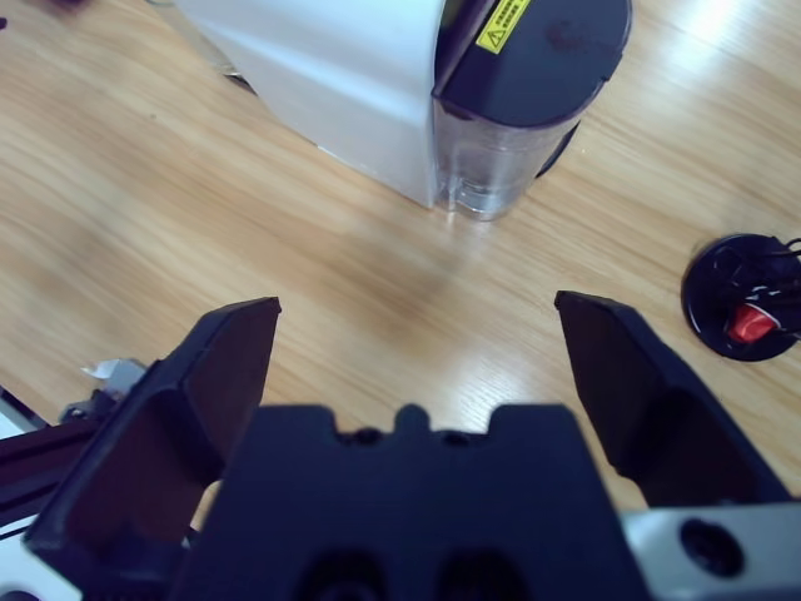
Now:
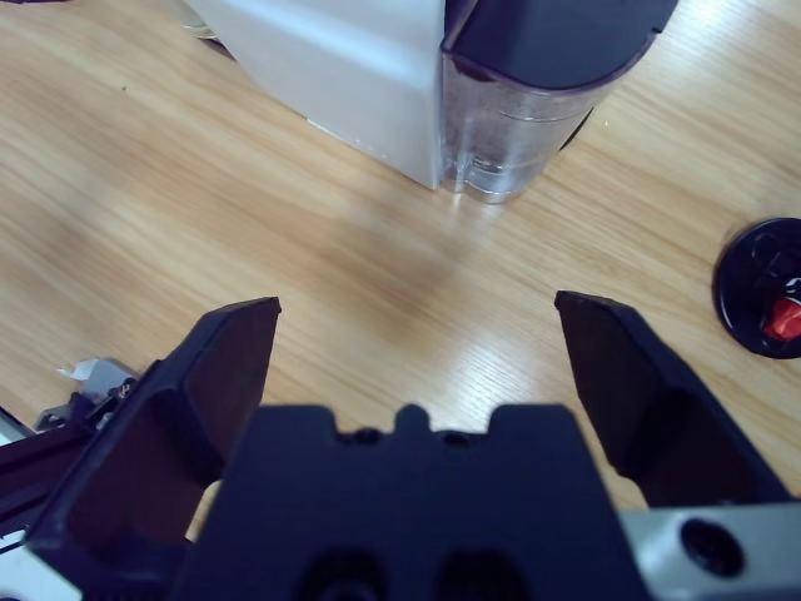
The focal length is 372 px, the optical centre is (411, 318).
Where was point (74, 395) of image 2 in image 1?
[96, 391]
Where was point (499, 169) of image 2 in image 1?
[486, 191]
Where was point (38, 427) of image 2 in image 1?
[60, 420]
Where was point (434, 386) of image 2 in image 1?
[434, 388]
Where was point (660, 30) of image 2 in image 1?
[607, 78]
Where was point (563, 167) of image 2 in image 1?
[545, 189]
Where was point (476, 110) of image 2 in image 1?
[461, 142]
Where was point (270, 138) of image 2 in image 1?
[285, 162]
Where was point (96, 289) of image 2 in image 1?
[121, 295]
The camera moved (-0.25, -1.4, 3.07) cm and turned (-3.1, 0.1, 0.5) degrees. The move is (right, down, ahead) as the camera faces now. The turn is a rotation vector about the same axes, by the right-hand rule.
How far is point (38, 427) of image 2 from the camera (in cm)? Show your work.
Match in image 1: (60, 420)
Lens distortion: too large to triangulate
Depth ~ 30.2 cm
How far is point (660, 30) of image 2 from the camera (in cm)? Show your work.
Match in image 1: (607, 78)
Lens distortion: small
Corrected for the turn = (607, 78) rotated by (3.1, -0.1, -0.5) degrees = (611, 47)
Shift in x = 611 - 660 = -49 px
Pixels from centre = 611 - 411 = 200 px
Depth = (focal length * move right - pixels from centre * move ahead) / shift = (372 * (-0.25) - 200 * 3.07) / (-49) = (-93 - 614) / (-49) = -707 / (-49) = 14.4 cm
